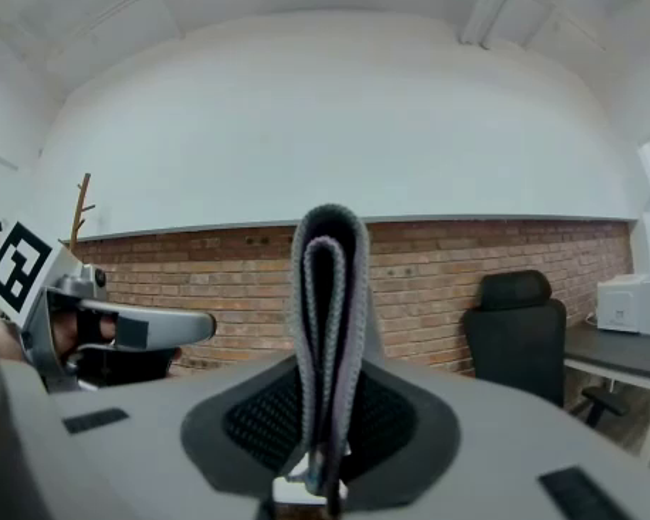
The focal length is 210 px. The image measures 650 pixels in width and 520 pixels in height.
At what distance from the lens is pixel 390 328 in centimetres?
91.5

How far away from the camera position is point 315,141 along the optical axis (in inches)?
32.25

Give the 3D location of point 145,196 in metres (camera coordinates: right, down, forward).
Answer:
(-0.843, -0.286, 0.805)

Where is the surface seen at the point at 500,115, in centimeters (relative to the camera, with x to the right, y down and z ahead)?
(96.5, -76.6, 83.7)

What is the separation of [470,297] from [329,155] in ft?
3.00

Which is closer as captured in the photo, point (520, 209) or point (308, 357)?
point (308, 357)

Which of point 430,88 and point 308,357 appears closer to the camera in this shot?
point 308,357

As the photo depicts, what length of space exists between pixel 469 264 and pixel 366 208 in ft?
1.93

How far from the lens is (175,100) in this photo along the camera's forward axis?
796mm

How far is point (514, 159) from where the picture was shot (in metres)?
0.82

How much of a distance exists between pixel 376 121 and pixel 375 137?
0.286 ft

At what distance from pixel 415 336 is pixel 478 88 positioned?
4.523 feet

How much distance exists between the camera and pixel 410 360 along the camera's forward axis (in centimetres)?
90.4

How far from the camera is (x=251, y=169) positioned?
81.0 centimetres

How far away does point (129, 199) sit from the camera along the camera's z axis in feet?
2.64

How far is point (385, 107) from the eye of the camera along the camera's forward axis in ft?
2.75

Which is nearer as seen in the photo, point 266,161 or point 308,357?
point 308,357

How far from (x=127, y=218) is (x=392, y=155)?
49.91 inches

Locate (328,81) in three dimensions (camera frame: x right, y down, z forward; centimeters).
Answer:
(2.1, -84.6, 83.6)

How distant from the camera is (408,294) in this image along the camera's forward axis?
923 millimetres

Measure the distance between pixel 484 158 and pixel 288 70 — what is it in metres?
1.04
